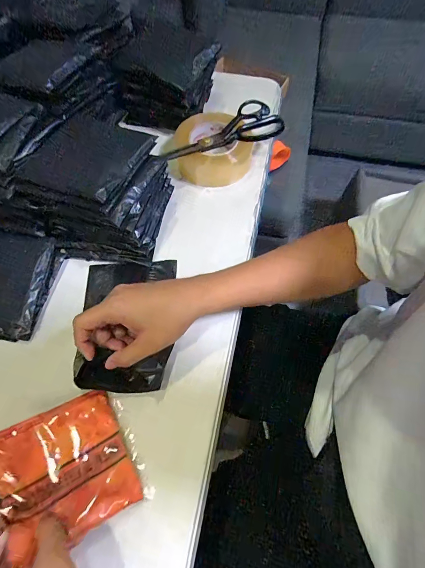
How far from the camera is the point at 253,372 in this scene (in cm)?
64.3

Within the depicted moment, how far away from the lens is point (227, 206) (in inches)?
21.10

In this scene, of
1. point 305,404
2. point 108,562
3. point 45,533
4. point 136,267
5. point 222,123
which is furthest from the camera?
point 305,404

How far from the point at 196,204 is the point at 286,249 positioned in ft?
0.67

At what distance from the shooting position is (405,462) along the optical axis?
0.30 metres

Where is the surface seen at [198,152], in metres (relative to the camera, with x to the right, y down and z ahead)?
(-0.022, -0.209, 0.476)

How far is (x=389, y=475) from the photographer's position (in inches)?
12.43

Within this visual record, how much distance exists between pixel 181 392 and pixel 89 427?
0.11 m

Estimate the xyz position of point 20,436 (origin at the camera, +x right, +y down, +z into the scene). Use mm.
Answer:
(-205, 160, 335)

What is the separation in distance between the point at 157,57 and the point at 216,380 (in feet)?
1.59

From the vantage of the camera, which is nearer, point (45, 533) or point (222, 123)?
point (45, 533)

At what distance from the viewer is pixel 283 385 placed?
633mm

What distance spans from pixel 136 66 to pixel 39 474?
0.56 m

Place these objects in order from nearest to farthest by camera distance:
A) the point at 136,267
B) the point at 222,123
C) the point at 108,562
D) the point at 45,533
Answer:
the point at 45,533 → the point at 108,562 → the point at 136,267 → the point at 222,123

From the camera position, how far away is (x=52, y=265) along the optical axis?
0.44 meters

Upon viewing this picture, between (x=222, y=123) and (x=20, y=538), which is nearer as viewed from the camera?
(x=20, y=538)

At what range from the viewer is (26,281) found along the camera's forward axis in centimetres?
43.4

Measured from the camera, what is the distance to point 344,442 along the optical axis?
386mm

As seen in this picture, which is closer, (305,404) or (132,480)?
(132,480)

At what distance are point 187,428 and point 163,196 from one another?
317 millimetres

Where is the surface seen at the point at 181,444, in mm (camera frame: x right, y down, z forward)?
(-38, 186, 374)

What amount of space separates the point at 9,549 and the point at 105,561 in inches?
3.46

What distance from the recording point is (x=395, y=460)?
0.31 meters
